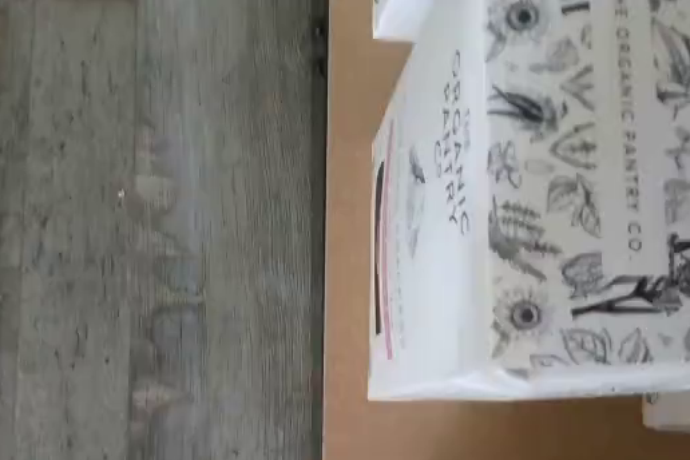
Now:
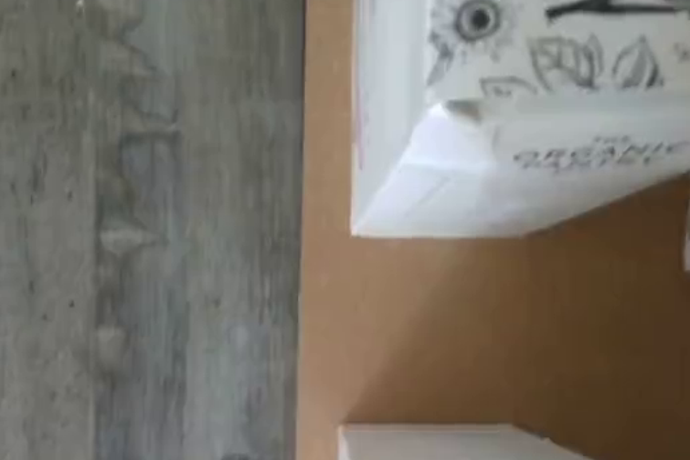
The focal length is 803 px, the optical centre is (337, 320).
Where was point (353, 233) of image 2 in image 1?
[370, 398]
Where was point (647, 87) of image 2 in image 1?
[642, 362]
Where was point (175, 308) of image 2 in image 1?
[199, 459]
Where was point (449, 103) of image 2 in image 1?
[508, 370]
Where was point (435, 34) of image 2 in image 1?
[496, 323]
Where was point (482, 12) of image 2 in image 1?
[528, 311]
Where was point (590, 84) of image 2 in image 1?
[604, 361]
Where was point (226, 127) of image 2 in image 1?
[245, 299]
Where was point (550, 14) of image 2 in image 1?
[574, 312]
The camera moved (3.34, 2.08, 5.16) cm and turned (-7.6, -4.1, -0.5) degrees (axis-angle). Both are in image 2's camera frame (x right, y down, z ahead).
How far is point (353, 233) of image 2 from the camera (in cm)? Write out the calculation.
Same point in image 1: (370, 398)
Lens distortion: small
Without the rotation = (370, 398) rotated by (7.6, 4.1, 0.5) degrees = (427, 292)
Disparity in x = 427 - 353 = 74 px
Pixels from centre = 427 - 337 = 90 px
Depth = (focal length * move right - pixels from centre * move ahead) / disparity = (803 * 3.34 - 90 * 5.16) / 74 = (2682.02 - 464.4) / 74 = 2217.62 / 74 = 30.0 cm
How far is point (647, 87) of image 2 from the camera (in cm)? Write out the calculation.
Same point in image 1: (642, 362)
Lens distortion: small
Without the rotation = (642, 362) rotated by (7.6, 4.1, 0.5) degrees = (710, 258)
Disparity in y = 258 - 87 = 171 px
Pixels from centre = 258 - 320 = -62 px
Depth = (focal length * move down - pixels from centre * move ahead) / disparity = (803 * 2.08 - (-62) * 5.16) / 171 = (1670.24 - (-319.92)) / 171 = 1990.16 / 171 = 11.6 cm
